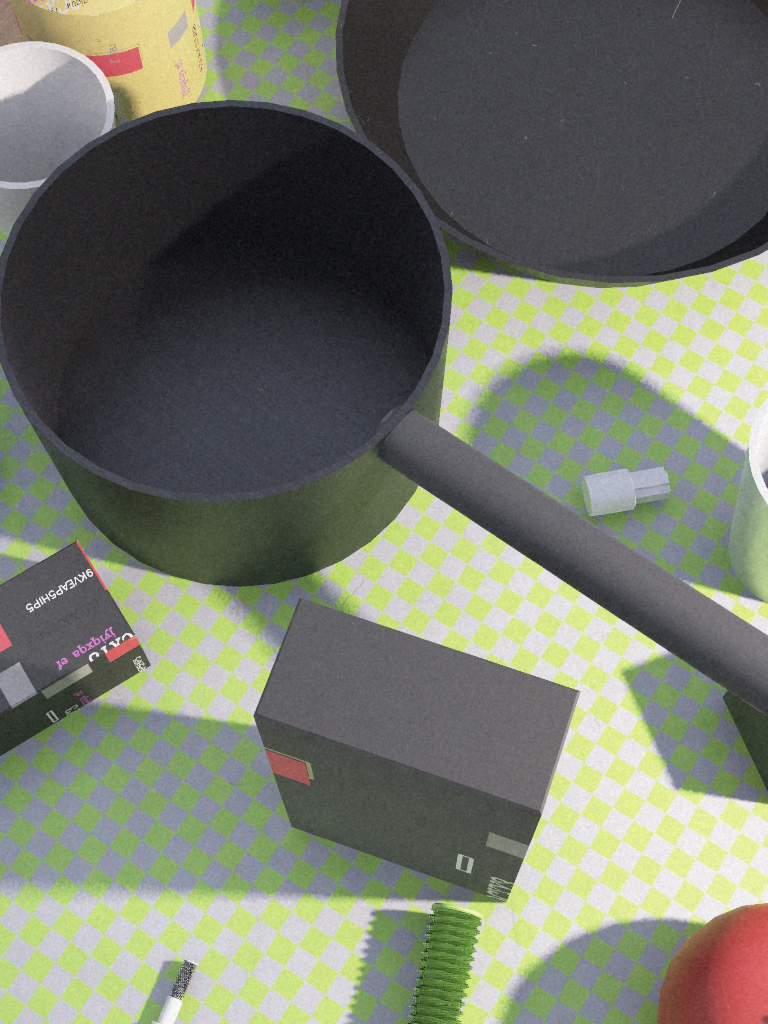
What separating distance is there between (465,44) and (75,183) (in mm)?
218

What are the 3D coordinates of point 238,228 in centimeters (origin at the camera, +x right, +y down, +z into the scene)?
(-6.4, -12.4, 68.8)

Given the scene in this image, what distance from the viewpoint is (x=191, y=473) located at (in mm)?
653

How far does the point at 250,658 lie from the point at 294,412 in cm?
10.8

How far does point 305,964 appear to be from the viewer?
58.2 cm

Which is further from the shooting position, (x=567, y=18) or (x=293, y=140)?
(x=567, y=18)

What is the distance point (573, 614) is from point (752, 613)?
0.235 ft

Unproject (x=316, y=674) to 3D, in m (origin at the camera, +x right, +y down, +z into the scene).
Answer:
(-0.019, 0.047, 0.452)

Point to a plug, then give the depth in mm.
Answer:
[623, 489], 637 mm

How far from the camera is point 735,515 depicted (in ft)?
2.00

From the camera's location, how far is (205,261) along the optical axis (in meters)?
0.69

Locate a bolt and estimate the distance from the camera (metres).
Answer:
(177, 994), 0.572 metres

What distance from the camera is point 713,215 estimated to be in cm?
69.7

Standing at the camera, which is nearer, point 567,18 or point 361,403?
point 361,403

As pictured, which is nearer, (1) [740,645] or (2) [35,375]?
(1) [740,645]

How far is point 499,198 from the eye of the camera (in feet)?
2.30

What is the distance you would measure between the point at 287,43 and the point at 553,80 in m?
0.13

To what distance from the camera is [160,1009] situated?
1.892 feet

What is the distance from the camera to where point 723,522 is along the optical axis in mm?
646
